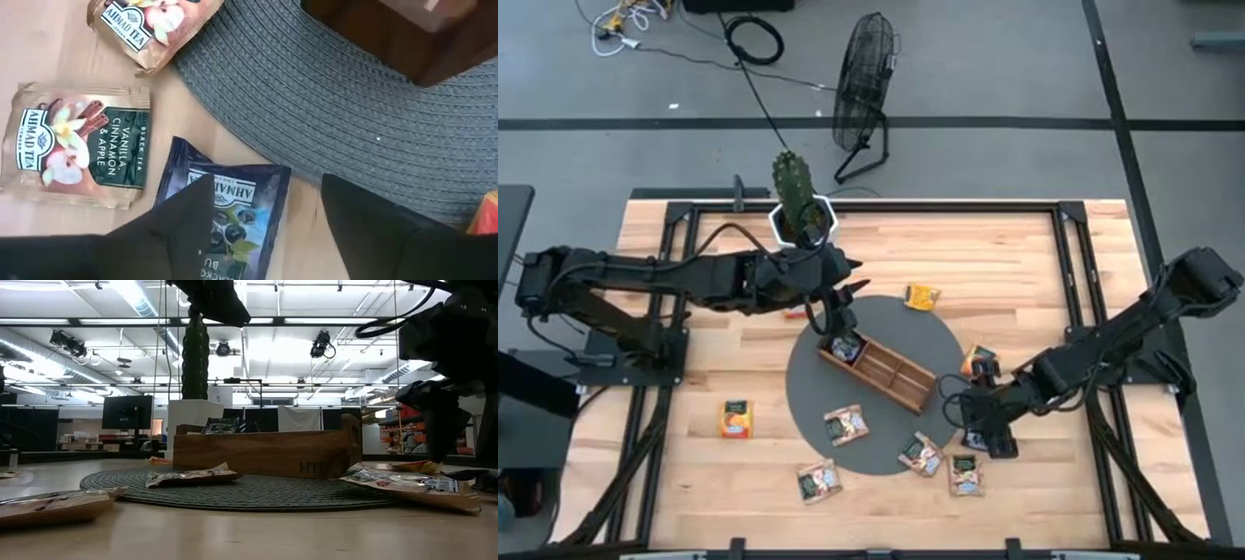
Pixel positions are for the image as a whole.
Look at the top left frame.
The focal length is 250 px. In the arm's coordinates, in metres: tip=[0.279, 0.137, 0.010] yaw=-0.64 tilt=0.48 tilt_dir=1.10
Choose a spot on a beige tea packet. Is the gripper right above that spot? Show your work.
Beige tea packet: at (78, 144)
Where the gripper would land: (271, 182)
Error right in the picture ≈ -0.104 m
Error up in the picture ≈ 0.020 m
Picture right, in the arm's axes = (cos(yaw), sin(yaw)) = (cos(-0.64), sin(-0.64)) = (0.802, -0.597)
Picture up, in the arm's axes = (-sin(yaw), cos(yaw)) = (0.597, 0.802)
Move = error right × picture right + error up × picture up = -0.104 × (0.802, -0.597) + 0.020 × (0.597, 0.802) = (-0.071, 0.078) m
Goal = tip + move = (0.279, 0.137) + (-0.071, 0.078) = (0.208, 0.215) m
Distance to move = √((-0.071)² + 0.078²) = 0.105 m
Lined up (within 0.02 m)? 0.105 ≥ 0.02, so no
